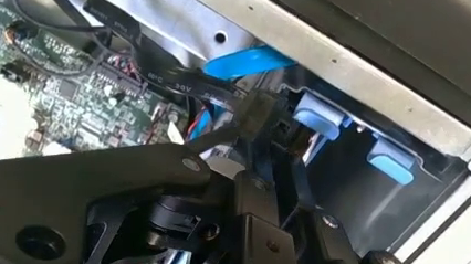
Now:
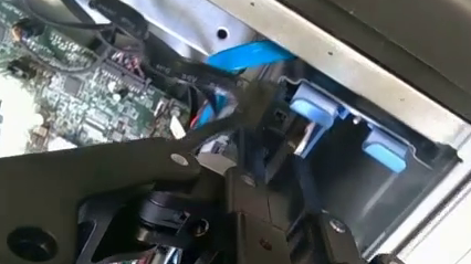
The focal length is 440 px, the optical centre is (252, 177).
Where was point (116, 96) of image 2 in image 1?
[112, 100]
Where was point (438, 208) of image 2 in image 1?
[447, 222]
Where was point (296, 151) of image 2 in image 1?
[301, 161]
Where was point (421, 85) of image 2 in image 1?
[431, 94]
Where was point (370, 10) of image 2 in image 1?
[377, 15]
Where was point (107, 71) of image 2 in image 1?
[103, 74]
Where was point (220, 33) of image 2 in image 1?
[218, 37]
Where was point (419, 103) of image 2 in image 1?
[428, 113]
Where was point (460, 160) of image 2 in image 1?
out of view
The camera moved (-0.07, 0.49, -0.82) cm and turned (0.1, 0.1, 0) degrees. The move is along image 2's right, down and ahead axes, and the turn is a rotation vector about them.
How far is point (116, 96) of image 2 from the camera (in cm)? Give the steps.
Same point in image 1: (112, 100)
Lens distortion: small
Without the rotation = (112, 100) rotated by (-0.1, -0.1, 0) degrees = (111, 101)
Shift in x = 111 - 116 = -5 px, too small to triangulate
Estimated depth ≈ 31.1 cm
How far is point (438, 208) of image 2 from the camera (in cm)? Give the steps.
Same point in image 1: (447, 222)
Lens distortion: small
Without the rotation = (447, 222) rotated by (-0.1, -0.1, 0) degrees = (446, 223)
Shift in y = 223 - 208 = 15 px
Pixels from centre = 223 - 177 = 46 px
Depth = (focal length × move down - pixels from centre × move ahead) / shift = (440 × 0.49 - 46 × (-0.82)) / 15 = (215.6 - (-37.72)) / 15 = 253.32 / 15 = 16.9 cm
